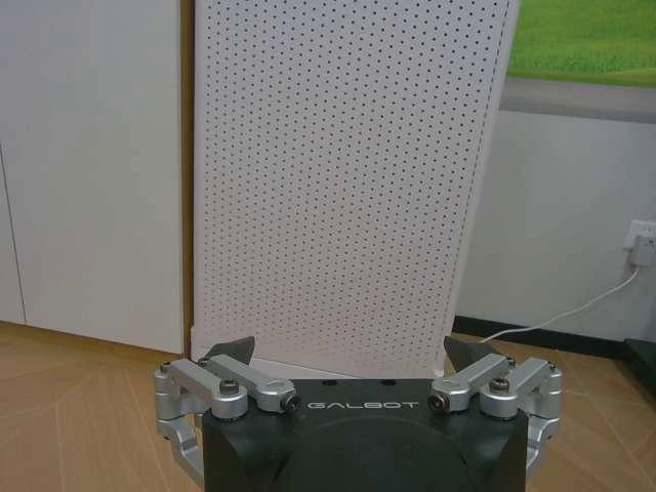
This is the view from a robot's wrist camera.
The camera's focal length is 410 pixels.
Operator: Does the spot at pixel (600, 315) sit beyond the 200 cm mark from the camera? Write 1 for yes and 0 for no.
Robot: 0
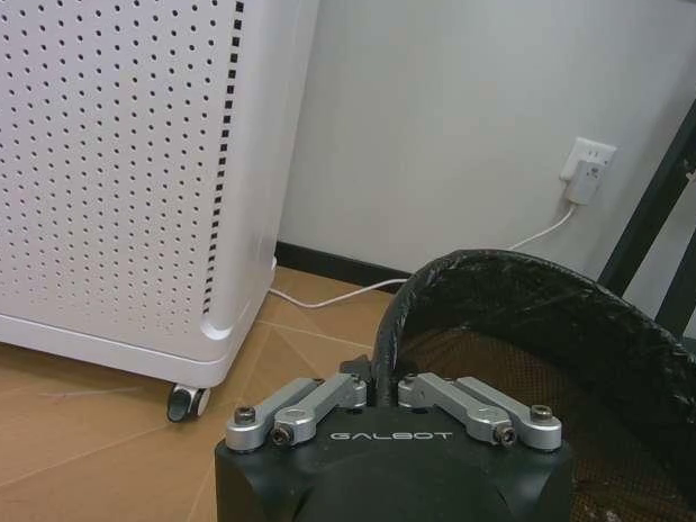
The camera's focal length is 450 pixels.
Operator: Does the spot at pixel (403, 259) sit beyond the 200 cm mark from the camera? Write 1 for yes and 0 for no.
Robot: 0
